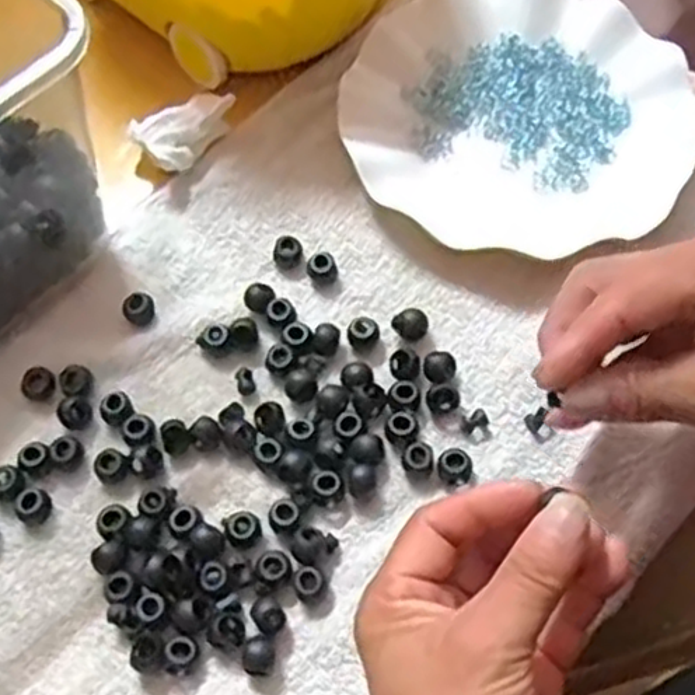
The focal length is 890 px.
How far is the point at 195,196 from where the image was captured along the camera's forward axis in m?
0.471

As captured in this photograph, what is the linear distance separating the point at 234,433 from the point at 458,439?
10.2 centimetres

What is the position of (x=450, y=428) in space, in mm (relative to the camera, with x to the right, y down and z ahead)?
(47, 37, 406)

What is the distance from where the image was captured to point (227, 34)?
47.1 cm

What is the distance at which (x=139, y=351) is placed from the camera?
16.81 inches

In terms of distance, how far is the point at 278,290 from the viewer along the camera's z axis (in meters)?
0.443

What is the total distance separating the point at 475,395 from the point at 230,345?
0.120 metres

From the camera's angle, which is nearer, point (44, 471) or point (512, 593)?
point (512, 593)

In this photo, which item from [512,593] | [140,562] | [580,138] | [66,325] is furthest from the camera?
[580,138]

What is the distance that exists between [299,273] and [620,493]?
18.5 centimetres

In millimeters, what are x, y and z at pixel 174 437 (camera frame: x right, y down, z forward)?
(-79, 41, 402)

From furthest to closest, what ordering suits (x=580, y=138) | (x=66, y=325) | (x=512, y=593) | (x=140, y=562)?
(x=580, y=138) > (x=66, y=325) > (x=140, y=562) > (x=512, y=593)

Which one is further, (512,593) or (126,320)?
(126,320)

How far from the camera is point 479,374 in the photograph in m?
0.420

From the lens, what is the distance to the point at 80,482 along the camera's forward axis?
15.72 inches

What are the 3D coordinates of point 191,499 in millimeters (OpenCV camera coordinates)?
(-70, 68, 392)

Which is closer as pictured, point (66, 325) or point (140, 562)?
point (140, 562)

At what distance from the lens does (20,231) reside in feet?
1.289

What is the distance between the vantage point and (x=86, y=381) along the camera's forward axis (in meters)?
0.412

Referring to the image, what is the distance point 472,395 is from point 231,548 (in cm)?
13.1

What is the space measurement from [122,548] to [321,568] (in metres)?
0.085

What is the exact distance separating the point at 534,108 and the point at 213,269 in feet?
0.645

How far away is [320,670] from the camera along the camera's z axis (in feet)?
1.170
